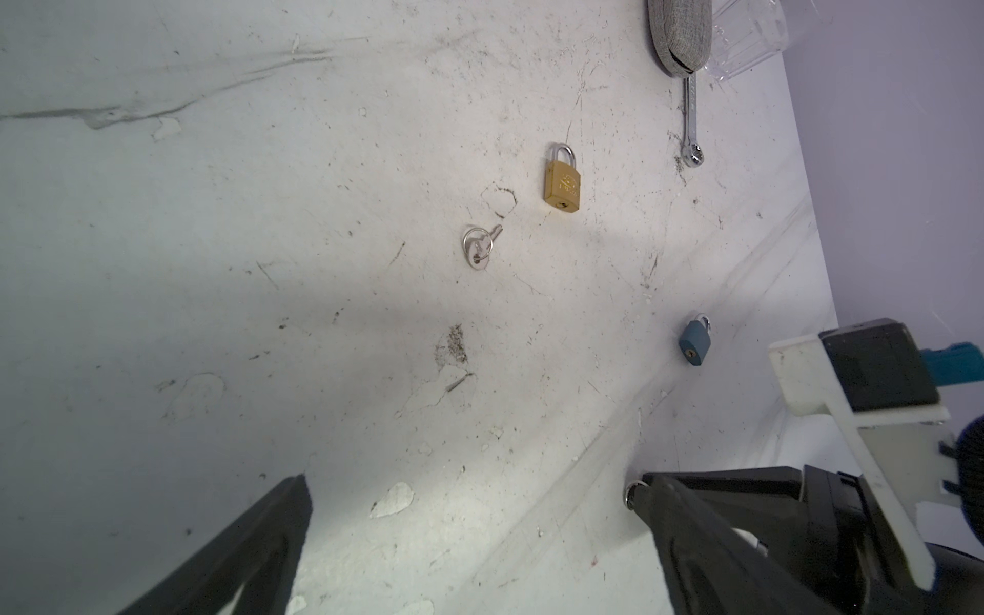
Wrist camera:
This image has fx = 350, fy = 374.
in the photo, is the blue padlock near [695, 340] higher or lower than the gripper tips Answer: In the photo, the blue padlock near [695, 340] appears higher than the gripper tips.
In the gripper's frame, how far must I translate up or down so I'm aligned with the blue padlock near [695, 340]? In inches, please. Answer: Move 2.3 inches down.
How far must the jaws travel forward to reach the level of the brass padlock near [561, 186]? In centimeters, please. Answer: About 16.6 centimeters, forward only.
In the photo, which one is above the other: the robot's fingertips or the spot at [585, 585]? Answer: The robot's fingertips appear above the spot at [585, 585] in the photo.
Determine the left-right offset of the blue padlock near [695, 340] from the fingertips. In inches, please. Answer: Close to 6.6 inches to the right.
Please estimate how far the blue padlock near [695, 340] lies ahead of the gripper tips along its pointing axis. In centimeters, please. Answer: Estimated 16.6 centimeters.
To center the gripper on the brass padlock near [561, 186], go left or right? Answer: Should be right.
